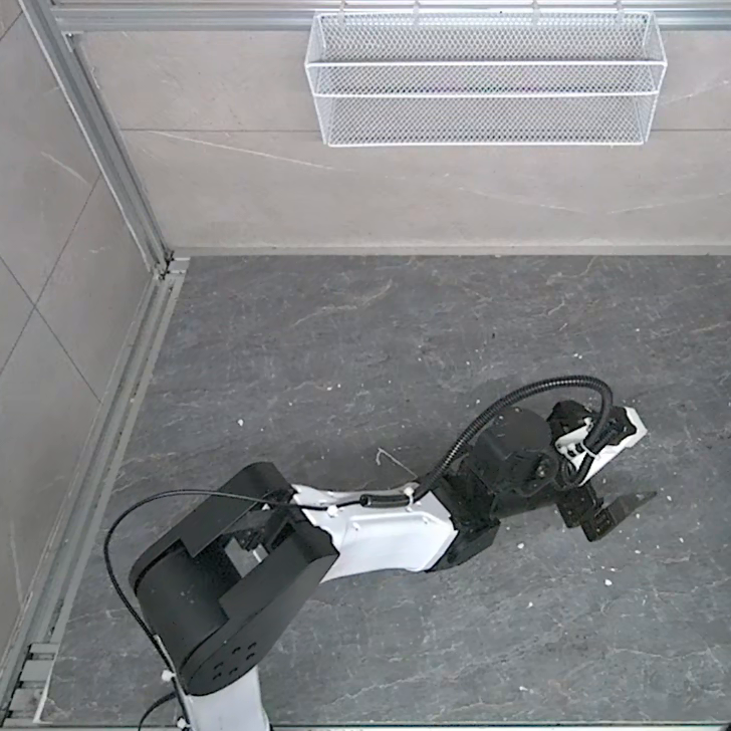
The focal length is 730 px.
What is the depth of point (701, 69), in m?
1.012
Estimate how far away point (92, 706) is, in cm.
79.6
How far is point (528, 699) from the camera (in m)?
0.800
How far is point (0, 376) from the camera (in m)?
0.869
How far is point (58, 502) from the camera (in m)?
0.998
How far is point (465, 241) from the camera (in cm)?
126.3
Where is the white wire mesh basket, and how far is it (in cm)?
(367, 90), 95.9 cm
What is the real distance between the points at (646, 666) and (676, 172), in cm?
70.9
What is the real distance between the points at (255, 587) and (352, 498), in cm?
10.1
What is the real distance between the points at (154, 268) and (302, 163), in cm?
35.0
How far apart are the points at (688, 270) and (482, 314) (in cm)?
35.8
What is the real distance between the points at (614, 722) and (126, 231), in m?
0.998
